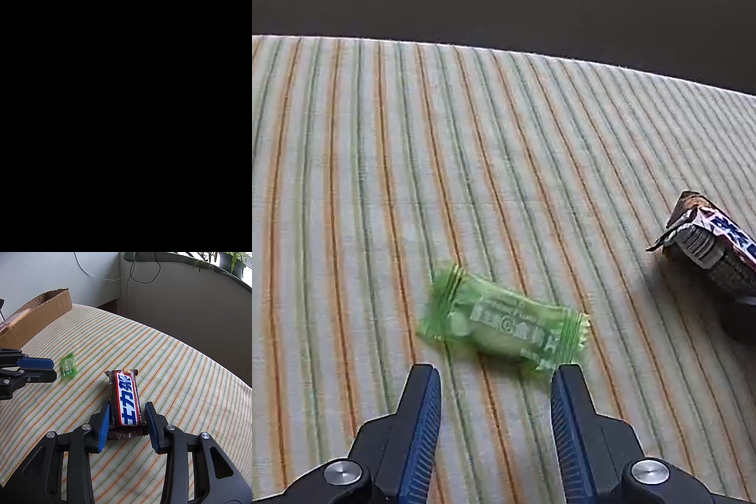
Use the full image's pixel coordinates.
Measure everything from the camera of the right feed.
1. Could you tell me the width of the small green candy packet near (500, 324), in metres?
About 0.020 m, judging by the image.
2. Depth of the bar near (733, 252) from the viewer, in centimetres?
Estimated at 16.1 cm.
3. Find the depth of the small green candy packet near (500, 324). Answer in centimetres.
Approximately 13.7 cm.
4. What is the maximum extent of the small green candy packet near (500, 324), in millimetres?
Probably 48 mm.
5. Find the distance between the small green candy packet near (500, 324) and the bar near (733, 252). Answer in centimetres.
Around 8.9 cm.
